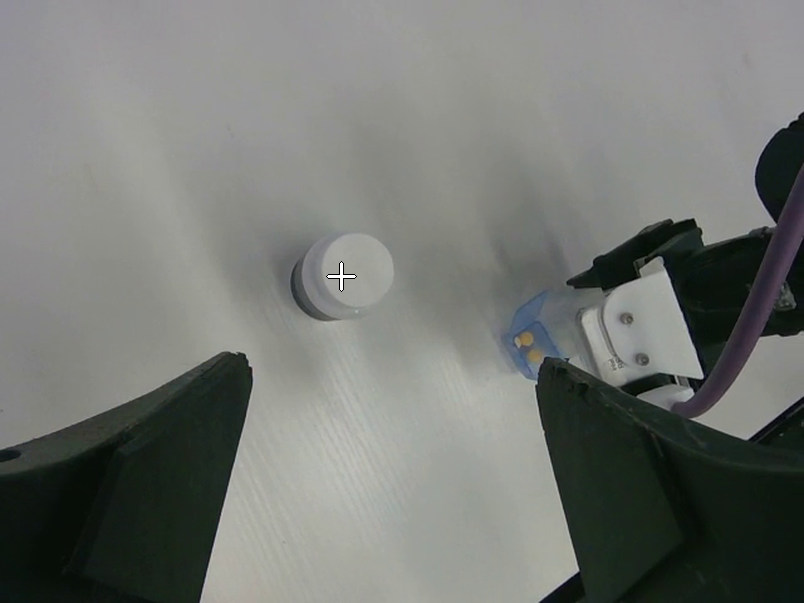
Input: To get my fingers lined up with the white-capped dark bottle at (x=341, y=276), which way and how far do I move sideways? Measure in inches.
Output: 1.1 inches left
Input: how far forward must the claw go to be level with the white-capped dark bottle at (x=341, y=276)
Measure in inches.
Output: 3.5 inches
